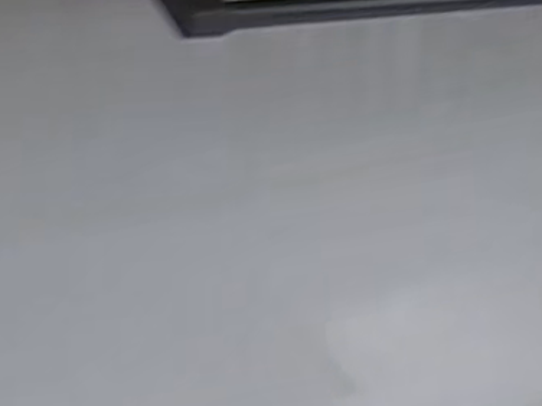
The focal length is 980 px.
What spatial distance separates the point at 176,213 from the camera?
34.98 inches

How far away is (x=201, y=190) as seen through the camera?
0.91 m

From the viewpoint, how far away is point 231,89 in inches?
35.17

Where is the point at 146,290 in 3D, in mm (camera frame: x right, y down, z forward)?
(-114, 79, 894)

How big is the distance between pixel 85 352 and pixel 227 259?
15.9 cm

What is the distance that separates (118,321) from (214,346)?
0.10 metres

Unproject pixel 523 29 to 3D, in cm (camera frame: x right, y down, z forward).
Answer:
(29.5, -20.3, 115.7)

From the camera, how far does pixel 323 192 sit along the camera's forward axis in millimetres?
979

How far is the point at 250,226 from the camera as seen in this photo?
0.94 m

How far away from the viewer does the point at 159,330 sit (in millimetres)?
897

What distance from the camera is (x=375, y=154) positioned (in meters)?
0.99

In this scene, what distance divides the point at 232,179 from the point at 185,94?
10.1 cm

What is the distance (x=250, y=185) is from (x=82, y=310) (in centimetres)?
20.3

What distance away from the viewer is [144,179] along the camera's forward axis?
2.810ft

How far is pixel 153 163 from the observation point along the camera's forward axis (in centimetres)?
86.2

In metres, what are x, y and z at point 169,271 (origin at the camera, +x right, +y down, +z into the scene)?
(-0.093, 0.063, 0.900)
